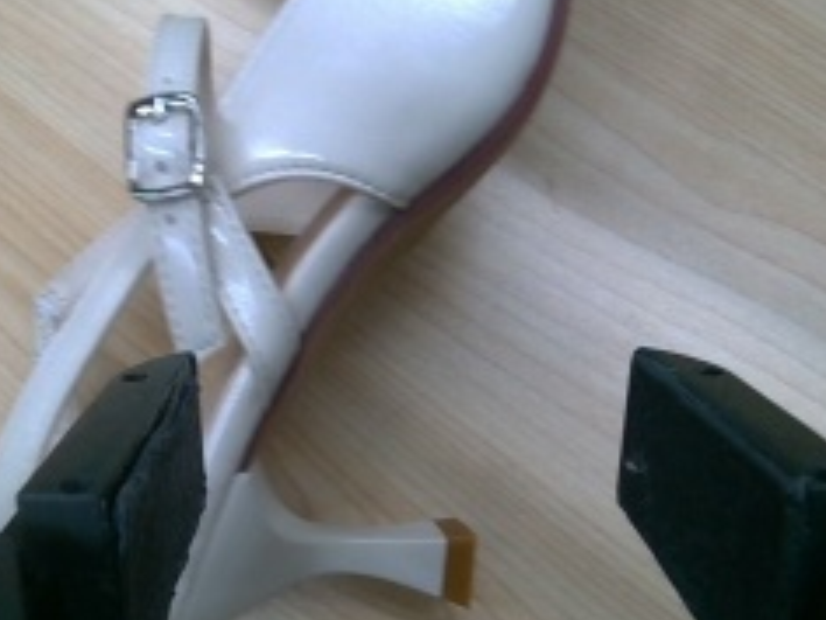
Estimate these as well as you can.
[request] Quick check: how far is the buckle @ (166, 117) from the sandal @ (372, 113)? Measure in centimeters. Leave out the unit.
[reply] 3.4
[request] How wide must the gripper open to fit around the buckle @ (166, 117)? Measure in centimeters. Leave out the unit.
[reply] 1.2
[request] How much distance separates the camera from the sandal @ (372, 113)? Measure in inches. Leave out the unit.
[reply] 5.0
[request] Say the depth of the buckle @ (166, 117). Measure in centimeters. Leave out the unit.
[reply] 12.0
